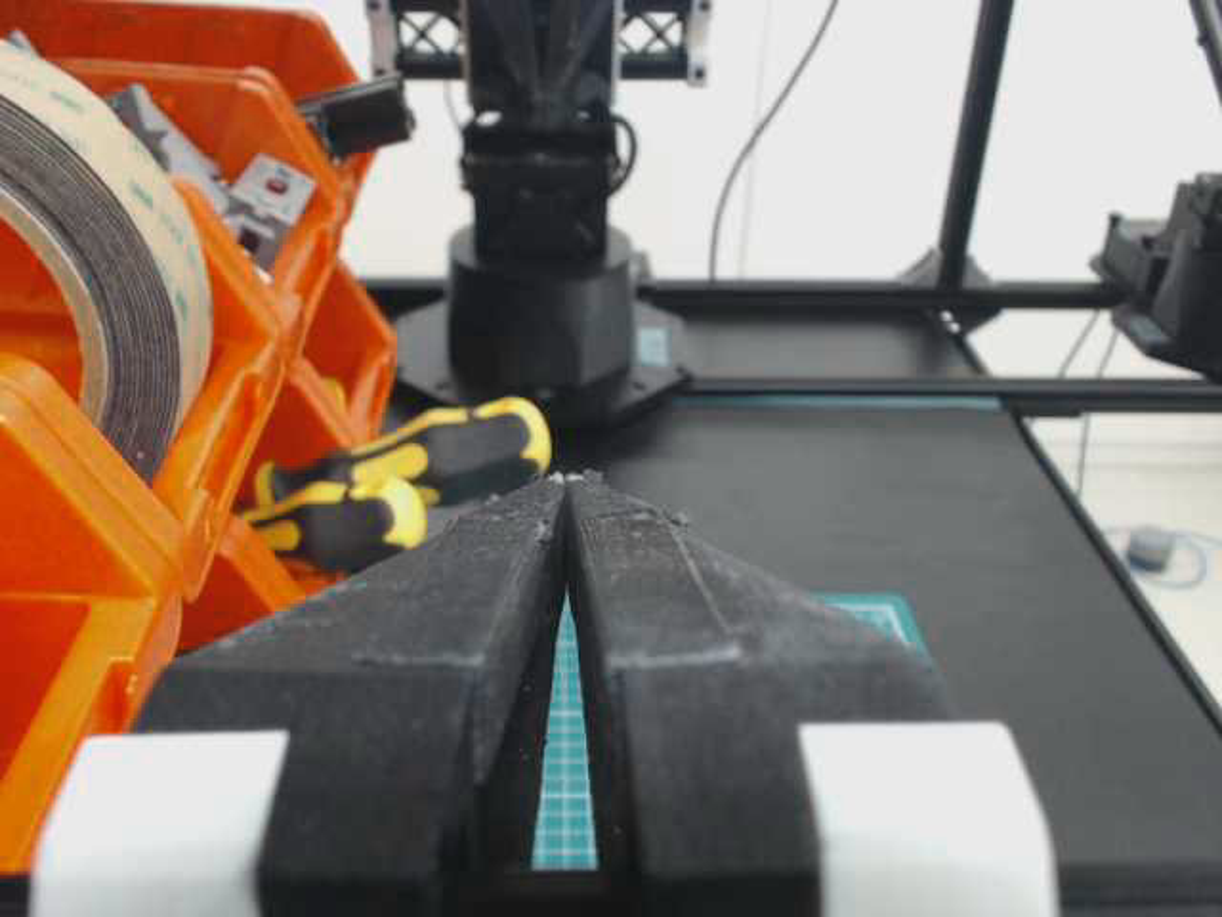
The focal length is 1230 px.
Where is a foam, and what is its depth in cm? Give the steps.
Location: (104, 270)
Opposite edges: (48, 272), (187, 212)
Apparent span = √((187 - 48)² + (272 - 212)²) = 151 px
Actual span ≈ 3.1 cm
Distance = focal length × actual span / apparent span = 1230 × 3.1 / 151 = 25.3 cm
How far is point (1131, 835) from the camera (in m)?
0.507
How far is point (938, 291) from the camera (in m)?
0.954
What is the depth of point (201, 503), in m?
0.244
